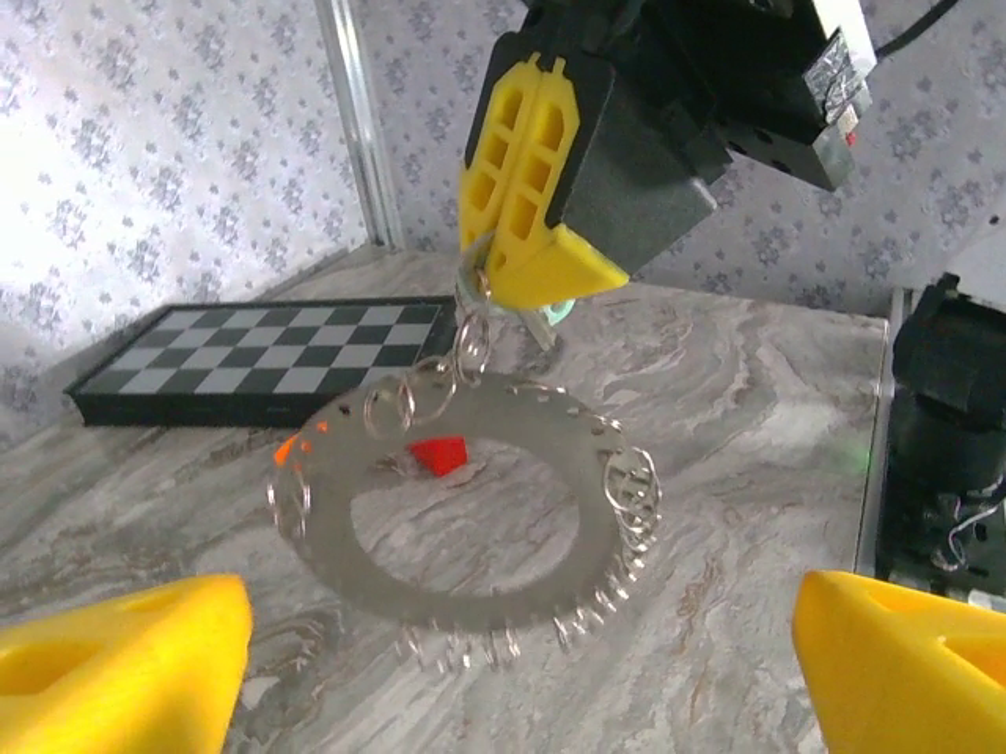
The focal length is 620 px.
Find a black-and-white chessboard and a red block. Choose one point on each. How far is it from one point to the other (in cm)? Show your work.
Black-and-white chessboard: at (222, 365), depth ≈ 59.7 cm
Red block: at (442, 454), depth ≈ 49.1 cm
Gap across the image ≈ 23.8 cm
Depth gap = 59.7 - 49.1 = 10.6 cm
Total distance = √(gap across the image² + depth gap²) = √(23.8² + 10.6²) = 26.1 cm
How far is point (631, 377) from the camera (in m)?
0.585
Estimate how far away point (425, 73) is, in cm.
83.8
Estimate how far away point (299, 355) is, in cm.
59.7
